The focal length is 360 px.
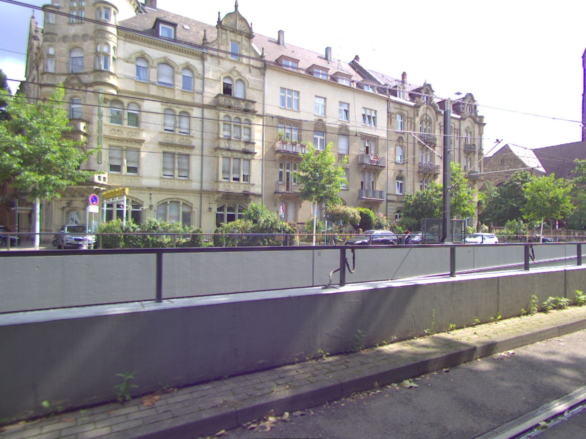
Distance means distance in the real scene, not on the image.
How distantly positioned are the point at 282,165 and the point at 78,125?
56.1ft

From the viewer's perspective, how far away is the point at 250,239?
1041 inches

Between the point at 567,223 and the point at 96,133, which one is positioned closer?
the point at 96,133

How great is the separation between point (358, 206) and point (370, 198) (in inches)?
203

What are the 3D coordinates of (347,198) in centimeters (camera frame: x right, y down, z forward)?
(578, -217, 3896)

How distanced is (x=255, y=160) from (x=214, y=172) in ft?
14.0

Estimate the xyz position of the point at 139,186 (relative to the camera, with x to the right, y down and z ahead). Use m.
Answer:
(-11.91, -2.50, 27.73)

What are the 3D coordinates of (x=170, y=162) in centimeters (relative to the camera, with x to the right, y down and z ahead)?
(-1001, -447, 2929)

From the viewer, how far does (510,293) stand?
5.70 meters

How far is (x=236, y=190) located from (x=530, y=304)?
26777 mm

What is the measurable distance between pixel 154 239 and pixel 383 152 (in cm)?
2857

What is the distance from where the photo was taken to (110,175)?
87.8 feet

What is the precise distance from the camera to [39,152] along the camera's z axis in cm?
1575

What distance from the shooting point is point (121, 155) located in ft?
89.3

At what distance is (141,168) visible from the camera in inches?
1099

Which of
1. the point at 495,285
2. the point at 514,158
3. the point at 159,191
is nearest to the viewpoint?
the point at 495,285

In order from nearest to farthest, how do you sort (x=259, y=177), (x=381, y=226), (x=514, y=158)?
(x=259, y=177) → (x=381, y=226) → (x=514, y=158)

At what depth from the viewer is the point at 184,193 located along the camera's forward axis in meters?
29.7

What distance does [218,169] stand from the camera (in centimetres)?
3029

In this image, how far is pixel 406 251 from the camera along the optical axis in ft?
52.9

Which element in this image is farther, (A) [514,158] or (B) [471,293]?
(A) [514,158]

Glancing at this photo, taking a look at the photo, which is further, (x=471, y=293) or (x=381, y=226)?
(x=381, y=226)

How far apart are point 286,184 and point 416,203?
46.2 ft
